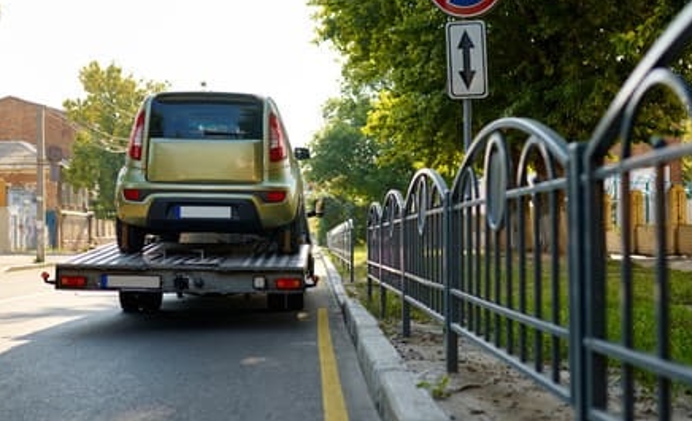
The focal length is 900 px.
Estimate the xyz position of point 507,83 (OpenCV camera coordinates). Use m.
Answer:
(3.24, -2.55, 17.86)

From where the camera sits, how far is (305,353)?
7269mm

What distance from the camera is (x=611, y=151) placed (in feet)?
9.49

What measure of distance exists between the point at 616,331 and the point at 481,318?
1.73 m

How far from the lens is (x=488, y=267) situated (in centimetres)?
428

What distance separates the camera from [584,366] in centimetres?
281

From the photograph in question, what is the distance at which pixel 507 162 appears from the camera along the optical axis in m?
3.79

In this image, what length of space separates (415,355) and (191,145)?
14.5ft

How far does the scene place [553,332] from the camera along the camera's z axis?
10.4 feet

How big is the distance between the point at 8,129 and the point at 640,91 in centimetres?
6932

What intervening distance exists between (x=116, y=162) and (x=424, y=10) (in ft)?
123

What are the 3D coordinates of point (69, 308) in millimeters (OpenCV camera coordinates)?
(-3364, 1194, 11046)

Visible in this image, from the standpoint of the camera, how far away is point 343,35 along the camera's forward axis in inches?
799

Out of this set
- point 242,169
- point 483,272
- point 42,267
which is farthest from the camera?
point 42,267

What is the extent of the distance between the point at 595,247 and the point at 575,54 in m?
15.2

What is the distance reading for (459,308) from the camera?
509 cm

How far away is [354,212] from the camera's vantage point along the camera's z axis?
193 feet

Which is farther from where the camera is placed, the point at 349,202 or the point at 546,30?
the point at 349,202

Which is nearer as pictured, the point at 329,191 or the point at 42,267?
the point at 42,267

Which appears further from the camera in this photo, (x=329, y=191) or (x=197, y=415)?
(x=329, y=191)

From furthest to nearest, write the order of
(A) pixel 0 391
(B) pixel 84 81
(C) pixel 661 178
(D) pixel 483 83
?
(B) pixel 84 81, (D) pixel 483 83, (A) pixel 0 391, (C) pixel 661 178

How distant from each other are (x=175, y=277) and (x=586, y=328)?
5.99m

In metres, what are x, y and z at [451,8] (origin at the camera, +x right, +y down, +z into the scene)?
(0.87, -1.67, 7.34)
